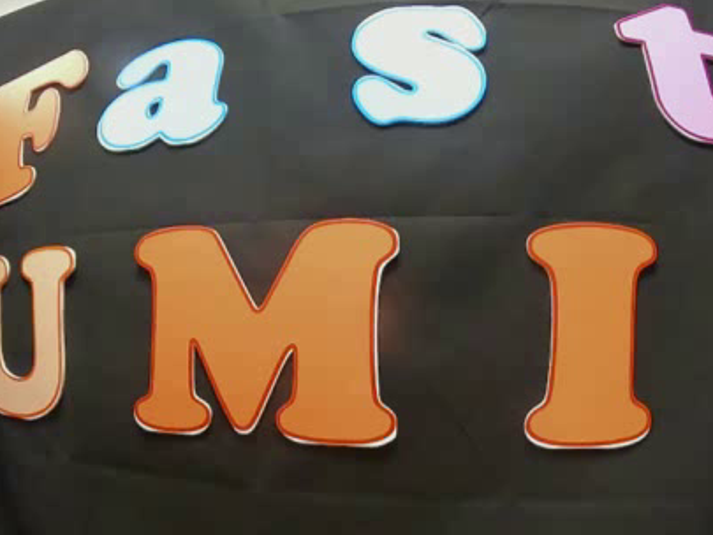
Can you estimate how far the spot at (191, 273) is from the spot at (240, 34)? (in cm) Roughly is fine. Tell me briefly.
Answer:
roughly 43 cm
Need depth of the spot at (500, 224) from the camera. (in cm) Roughly is fine. Tell me briefly.
Answer:
Roughly 67 cm.
What's the camera depth reading for the spot at (361, 219)? (in cm) Roughly is fine. Answer in a sentence.
Answer:
I'd estimate 70 cm.
Give an estimate of the distance between the spot at (395, 124) and the spot at (500, 224). (in cm) Roughly is fine. Tell me briefly.
Answer:
Best guess: 20 cm.
Give me the direct distance from the spot at (23, 358) to the spot at (361, 219). (in cm) Roughly is fine. Answer in a sentence.
Answer:
They're about 58 cm apart.
Let me know the depth of the spot at (395, 124). (in cm) Roughly is fine. Answer in a sentence.
Answer:
I'd say 73 cm.
Depth-wise, which is further back, the spot at (632, 472) or the spot at (23, 358)? Answer in a sentence.
Answer:
The spot at (23, 358) is deeper.
please estimate depth for the spot at (240, 34)
(in cm) Roughly is fine. Tell me briefly.
Answer:
Somewhere near 80 cm.
